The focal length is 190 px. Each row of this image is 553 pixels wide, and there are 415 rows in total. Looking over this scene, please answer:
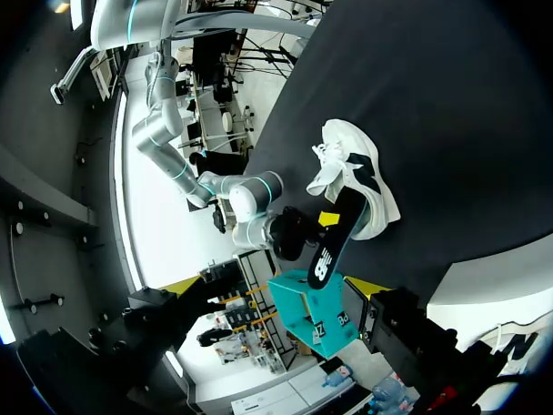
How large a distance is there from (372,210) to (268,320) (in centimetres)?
370.7

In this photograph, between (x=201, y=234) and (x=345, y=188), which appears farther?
(x=201, y=234)

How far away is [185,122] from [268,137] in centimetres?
354.8

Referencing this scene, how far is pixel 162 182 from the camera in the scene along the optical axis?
315.8 centimetres

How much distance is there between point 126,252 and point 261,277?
2448 millimetres

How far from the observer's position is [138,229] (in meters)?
2.797

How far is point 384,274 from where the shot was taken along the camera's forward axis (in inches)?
16.90

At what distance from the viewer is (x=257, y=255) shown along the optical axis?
3.509 meters

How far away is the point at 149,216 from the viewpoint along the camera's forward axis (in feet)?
9.625

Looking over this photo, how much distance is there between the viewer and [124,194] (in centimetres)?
281.2

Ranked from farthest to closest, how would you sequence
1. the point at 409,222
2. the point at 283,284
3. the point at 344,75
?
the point at 283,284
the point at 344,75
the point at 409,222

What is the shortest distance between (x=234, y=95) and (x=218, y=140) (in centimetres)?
101.1

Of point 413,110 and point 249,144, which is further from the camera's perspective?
point 249,144

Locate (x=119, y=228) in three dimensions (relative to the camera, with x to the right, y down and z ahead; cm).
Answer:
(-256.6, 35.1, 235.8)

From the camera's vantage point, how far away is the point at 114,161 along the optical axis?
2529 mm

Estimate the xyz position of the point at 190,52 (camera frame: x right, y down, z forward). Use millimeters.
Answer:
(-1765, -3217, 2698)

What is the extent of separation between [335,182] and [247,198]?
10.87 inches

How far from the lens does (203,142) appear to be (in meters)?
3.081

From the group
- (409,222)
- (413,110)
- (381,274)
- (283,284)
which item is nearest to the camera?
(413,110)

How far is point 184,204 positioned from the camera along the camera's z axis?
3.221 meters

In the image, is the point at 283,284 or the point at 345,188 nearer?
the point at 345,188

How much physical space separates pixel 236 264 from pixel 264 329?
49.16 inches

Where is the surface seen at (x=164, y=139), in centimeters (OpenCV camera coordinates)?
(-36.9, -22.4, 52.7)
